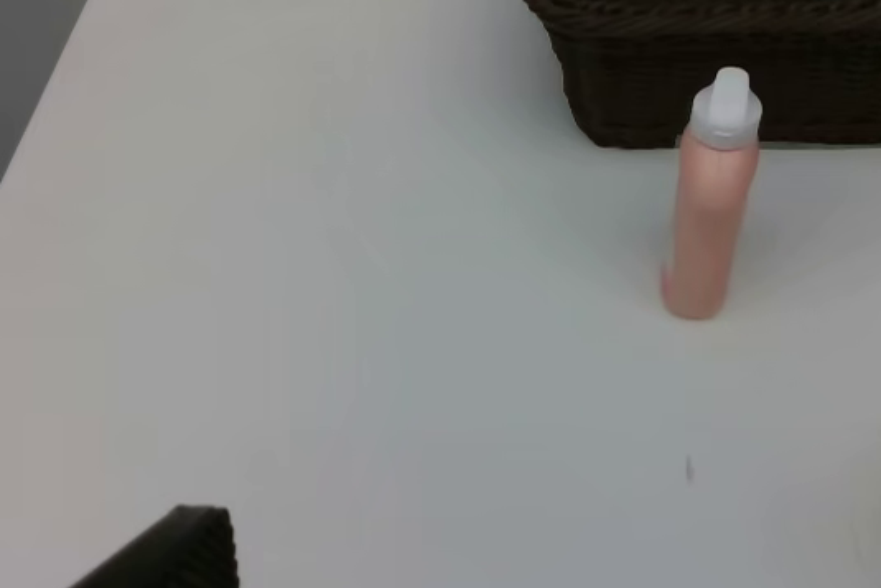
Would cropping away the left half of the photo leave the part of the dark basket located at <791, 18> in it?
yes
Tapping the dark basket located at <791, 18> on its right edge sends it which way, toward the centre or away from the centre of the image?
toward the centre
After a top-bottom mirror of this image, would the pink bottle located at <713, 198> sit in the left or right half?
right
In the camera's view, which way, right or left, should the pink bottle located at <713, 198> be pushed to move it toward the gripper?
left
